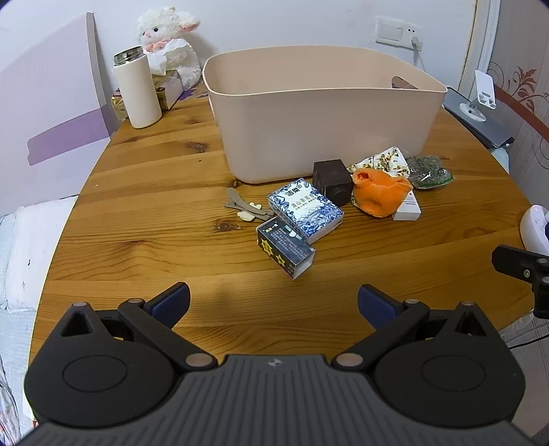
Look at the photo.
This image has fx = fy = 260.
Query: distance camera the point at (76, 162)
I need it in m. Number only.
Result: 0.603
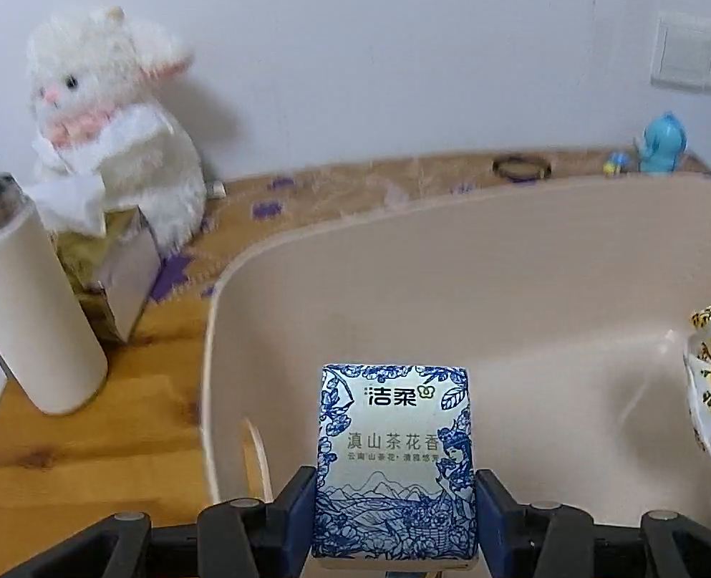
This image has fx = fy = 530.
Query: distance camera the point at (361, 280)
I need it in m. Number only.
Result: 0.257
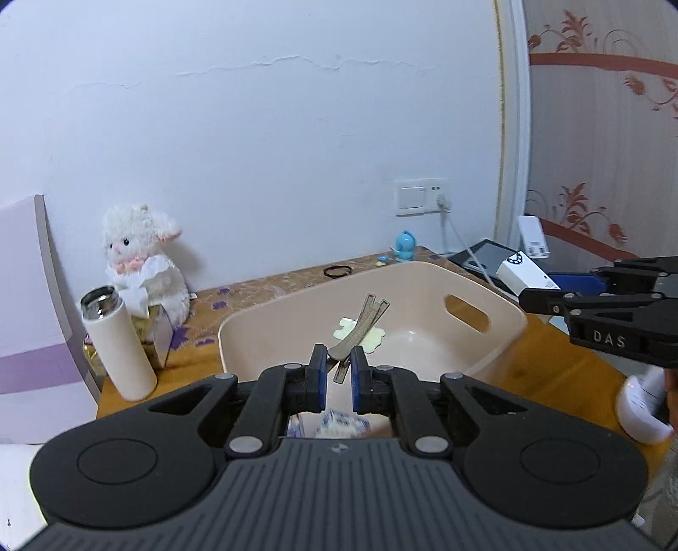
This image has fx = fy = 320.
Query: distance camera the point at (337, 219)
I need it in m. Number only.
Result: 0.708
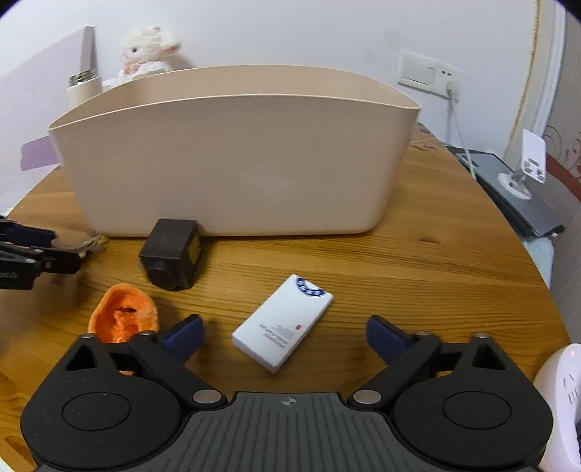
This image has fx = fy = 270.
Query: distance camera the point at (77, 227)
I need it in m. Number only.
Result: 0.227
